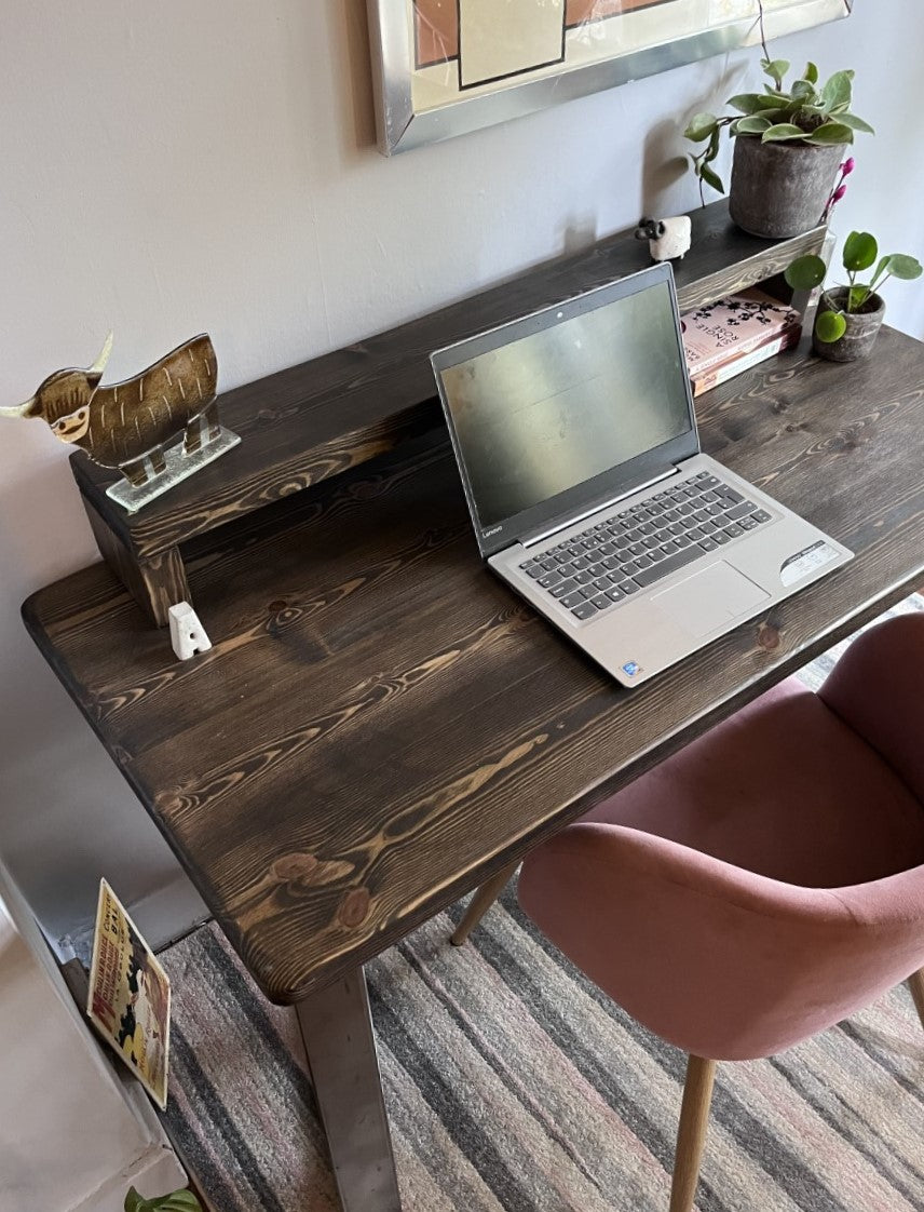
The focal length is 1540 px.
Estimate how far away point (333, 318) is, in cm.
173.4
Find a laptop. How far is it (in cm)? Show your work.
Location: (613, 481)
Endpoints: (504, 325), (722, 634)
Size in the image = sqrt((722 - 504)^2 + (634 - 325)^2) = 378 px
Actual size: about 41.6 cm
Distance = focal length * actual size / size in the image = 1540 * 41.6 / 378 = 169.5 cm
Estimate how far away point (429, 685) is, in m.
1.574
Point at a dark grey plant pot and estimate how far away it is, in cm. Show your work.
Location: (780, 186)
Endpoints: (728, 205), (840, 162)
Size in the image = sqrt((840 - 728)^2 + (205 - 162)^2) = 120 px
Actual size: about 14.3 cm
Distance = focal length * actual size / size in the image = 1540 * 14.3 / 120 = 183.5 cm
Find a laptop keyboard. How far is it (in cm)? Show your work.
Location: (643, 544)
Endpoints: (542, 588), (752, 500)
Size in the image = sqrt((752 - 542)^2 + (588 - 500)^2) = 228 px
Actual size: about 25.2 cm
Distance = focal length * actual size / size in the image = 1540 * 25.2 / 228 = 170.2 cm
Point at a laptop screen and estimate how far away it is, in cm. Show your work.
Location: (567, 398)
Endpoints: (463, 470), (676, 323)
Size in the image = sqrt((676 - 463)^2 + (470 - 323)^2) = 259 px
Actual size: about 28.7 cm
Distance = focal length * actual size / size in the image = 1540 * 28.7 / 259 = 170.6 cm
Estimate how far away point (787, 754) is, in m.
1.800
